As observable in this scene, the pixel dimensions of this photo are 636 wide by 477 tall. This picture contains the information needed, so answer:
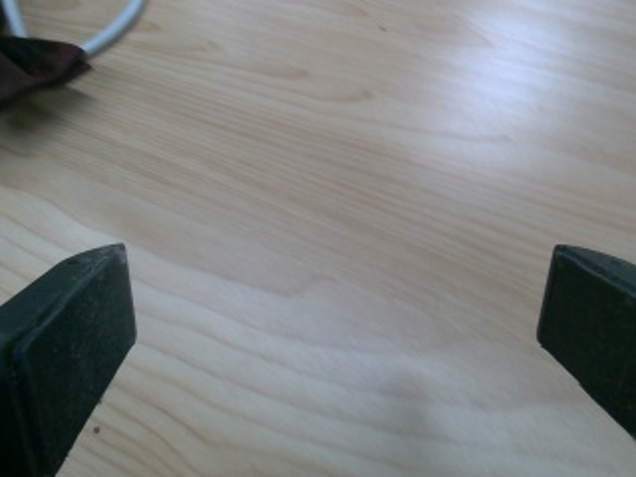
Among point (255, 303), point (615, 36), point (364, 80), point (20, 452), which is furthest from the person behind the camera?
point (615, 36)

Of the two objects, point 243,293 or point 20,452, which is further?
point 243,293

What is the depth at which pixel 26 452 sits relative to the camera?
58mm

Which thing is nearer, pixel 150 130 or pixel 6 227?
pixel 6 227

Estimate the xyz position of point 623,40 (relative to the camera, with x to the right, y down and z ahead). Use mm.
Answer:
(160, -104, 232)

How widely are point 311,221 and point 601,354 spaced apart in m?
0.108

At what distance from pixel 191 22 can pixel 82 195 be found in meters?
0.114

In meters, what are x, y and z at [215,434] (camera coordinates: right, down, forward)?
(-0.032, 0.061, 0.133)

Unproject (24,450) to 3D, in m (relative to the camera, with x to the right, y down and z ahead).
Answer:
(-0.041, 0.029, 0.058)

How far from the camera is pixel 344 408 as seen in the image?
138mm

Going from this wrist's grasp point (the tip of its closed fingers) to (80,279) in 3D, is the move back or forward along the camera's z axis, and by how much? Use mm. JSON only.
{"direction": "back", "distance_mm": 38}

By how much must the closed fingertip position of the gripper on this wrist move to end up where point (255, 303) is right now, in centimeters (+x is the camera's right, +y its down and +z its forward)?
(-2.7, 1.7, 4.0)

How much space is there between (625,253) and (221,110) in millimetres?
177

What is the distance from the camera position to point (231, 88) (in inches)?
7.98

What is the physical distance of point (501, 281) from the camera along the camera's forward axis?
16.3cm

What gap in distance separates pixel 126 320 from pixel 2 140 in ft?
0.478

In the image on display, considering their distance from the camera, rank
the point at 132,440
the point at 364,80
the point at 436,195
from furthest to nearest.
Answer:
the point at 364,80, the point at 436,195, the point at 132,440

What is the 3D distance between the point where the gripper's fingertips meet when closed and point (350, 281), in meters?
0.048

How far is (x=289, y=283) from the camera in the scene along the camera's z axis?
0.158 metres

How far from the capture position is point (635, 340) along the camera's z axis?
0.242 feet

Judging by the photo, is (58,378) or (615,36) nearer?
(58,378)

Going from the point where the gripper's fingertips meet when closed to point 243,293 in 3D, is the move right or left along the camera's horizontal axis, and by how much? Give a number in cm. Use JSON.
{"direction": "left", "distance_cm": 3.1}

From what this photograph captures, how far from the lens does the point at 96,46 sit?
0.207 metres

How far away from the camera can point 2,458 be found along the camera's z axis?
0.058 m

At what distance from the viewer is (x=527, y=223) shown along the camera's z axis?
0.175m

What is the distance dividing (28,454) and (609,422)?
16.0cm
